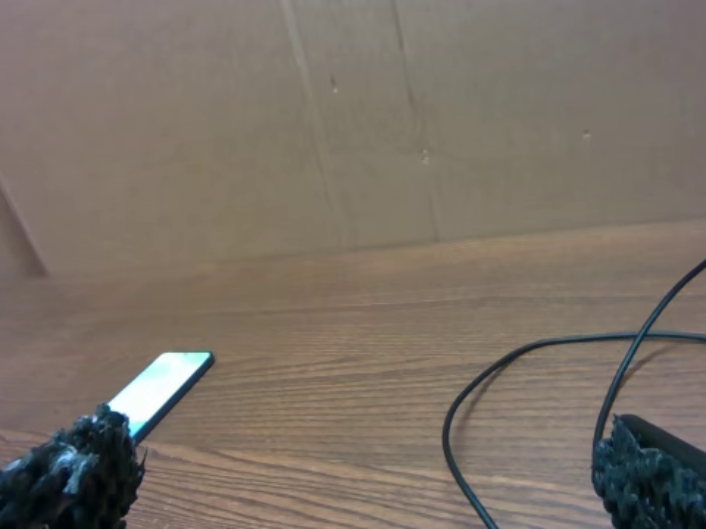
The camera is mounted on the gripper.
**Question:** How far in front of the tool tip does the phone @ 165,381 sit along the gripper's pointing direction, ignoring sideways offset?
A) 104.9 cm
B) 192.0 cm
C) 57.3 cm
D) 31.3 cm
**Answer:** D)

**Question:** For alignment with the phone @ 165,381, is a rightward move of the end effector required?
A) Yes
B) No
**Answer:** B)

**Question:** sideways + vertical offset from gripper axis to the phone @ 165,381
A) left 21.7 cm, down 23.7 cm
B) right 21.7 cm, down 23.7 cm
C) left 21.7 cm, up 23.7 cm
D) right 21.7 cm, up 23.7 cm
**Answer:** A)

